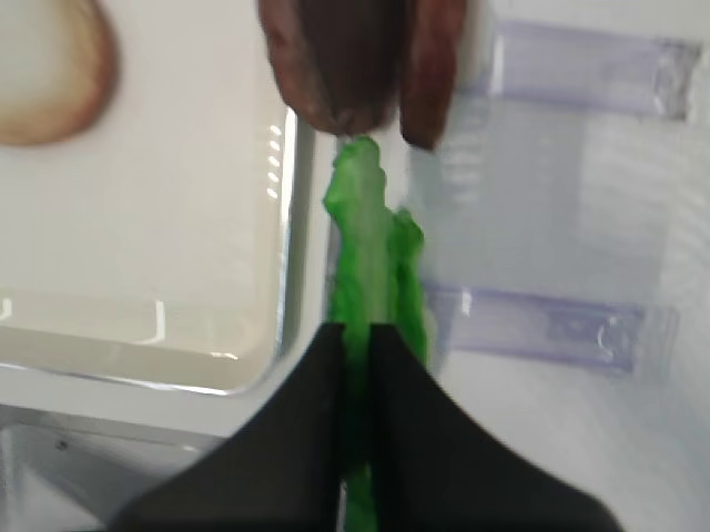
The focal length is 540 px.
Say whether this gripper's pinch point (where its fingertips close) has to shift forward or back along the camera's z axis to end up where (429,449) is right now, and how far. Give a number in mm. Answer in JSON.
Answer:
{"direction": "back", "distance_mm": 52}

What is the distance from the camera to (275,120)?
265mm

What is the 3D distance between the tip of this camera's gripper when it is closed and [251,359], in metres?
0.182

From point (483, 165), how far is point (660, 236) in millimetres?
96

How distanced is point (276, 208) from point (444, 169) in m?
0.087

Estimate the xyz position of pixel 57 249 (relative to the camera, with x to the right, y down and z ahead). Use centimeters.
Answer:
(-15.6, 0.0, 28.4)

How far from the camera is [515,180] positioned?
10.58 inches

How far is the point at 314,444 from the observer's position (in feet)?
0.236

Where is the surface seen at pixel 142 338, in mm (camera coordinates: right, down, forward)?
(-116, 48, 294)

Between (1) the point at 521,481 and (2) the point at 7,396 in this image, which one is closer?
(1) the point at 521,481

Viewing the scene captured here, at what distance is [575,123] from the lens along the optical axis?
0.261 m

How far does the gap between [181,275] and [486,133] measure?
17.2 cm

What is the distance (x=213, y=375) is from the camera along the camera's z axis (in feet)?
0.943

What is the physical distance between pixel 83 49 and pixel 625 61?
245mm

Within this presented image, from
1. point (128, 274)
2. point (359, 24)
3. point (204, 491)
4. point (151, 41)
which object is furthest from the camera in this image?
point (128, 274)

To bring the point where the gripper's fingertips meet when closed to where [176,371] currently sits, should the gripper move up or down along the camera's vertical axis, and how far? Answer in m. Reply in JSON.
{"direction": "down", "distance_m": 0.040}

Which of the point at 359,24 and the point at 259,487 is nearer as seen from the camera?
the point at 259,487

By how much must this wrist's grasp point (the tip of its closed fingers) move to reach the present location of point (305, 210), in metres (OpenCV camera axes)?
(-0.027, -0.045, 0.155)

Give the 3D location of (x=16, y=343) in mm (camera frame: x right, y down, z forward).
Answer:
(-183, 50, 292)

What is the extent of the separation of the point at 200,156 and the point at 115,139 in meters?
0.042

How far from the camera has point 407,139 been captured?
198mm

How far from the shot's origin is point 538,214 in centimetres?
27.2

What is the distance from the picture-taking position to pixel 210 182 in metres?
0.273

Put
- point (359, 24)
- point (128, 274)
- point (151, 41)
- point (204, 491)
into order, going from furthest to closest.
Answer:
point (128, 274), point (151, 41), point (359, 24), point (204, 491)

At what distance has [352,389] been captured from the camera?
113 mm

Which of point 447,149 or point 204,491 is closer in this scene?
point 204,491

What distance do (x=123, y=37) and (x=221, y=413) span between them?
0.201 metres
